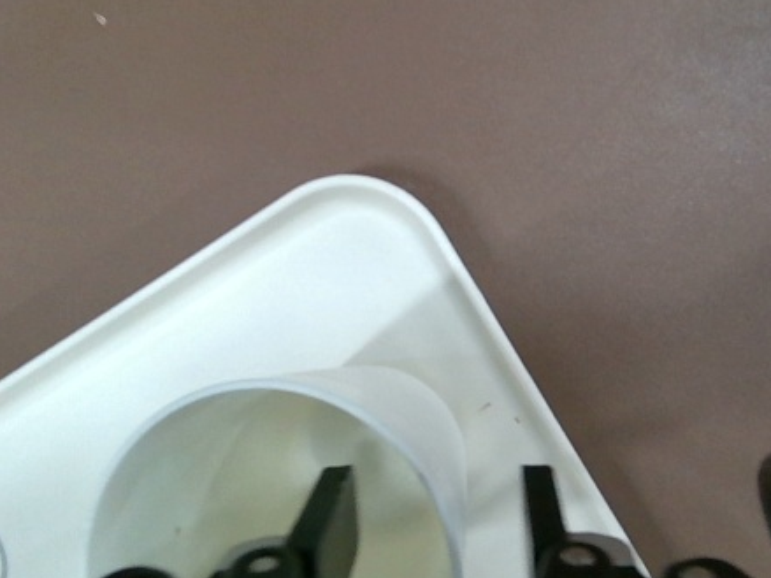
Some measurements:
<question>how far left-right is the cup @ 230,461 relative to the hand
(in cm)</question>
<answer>Maybe 5.6 cm to the left.</answer>
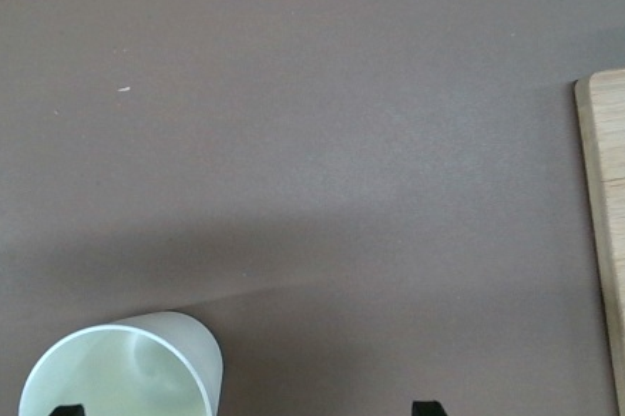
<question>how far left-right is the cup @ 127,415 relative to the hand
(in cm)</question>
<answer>Maybe 6.4 cm to the left.</answer>
